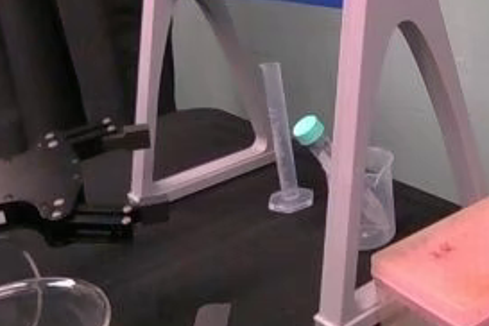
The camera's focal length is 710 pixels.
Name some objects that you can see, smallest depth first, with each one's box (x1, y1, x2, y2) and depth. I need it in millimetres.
small plastic beaker: [358, 147, 396, 251], 558 mm
clear graduated cylinder: [260, 63, 313, 213], 641 mm

